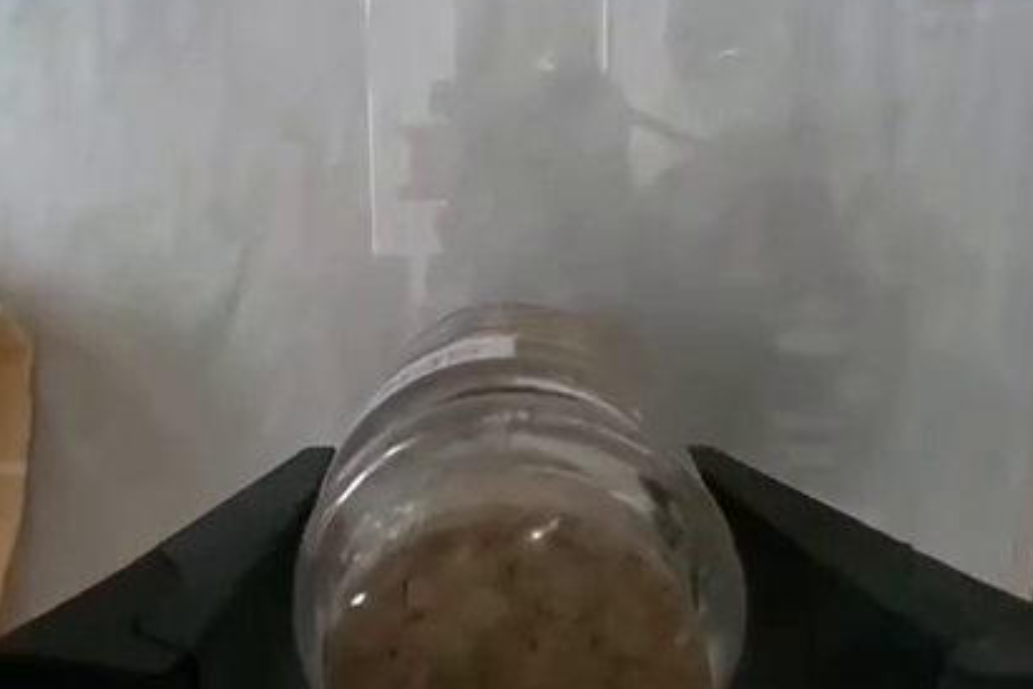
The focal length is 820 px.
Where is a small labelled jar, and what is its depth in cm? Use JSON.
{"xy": [519, 617], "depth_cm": 6.5}
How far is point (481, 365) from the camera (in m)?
0.087
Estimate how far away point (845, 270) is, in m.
0.113
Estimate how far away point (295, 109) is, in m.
0.112
